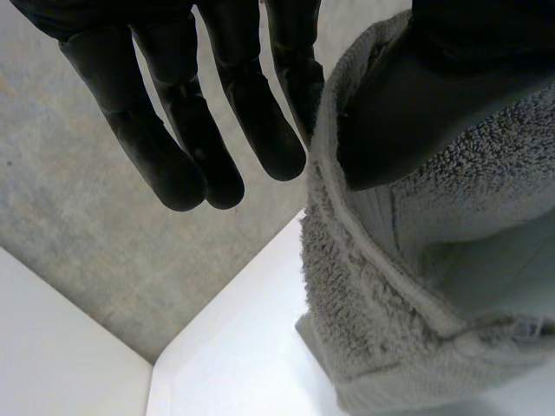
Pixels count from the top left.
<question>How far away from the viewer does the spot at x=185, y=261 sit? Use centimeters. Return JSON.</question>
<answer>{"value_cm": 73.4}</answer>
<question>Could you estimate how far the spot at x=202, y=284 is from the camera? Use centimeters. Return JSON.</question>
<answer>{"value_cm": 74.9}</answer>
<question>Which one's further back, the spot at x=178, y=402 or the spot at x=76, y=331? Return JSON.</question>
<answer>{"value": "spot at x=76, y=331"}</answer>
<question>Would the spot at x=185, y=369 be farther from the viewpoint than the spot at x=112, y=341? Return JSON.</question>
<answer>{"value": false}</answer>
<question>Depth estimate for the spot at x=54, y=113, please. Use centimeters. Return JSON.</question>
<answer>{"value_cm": 63.7}</answer>
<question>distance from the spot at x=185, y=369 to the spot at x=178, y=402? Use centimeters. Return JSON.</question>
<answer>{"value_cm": 7.4}</answer>
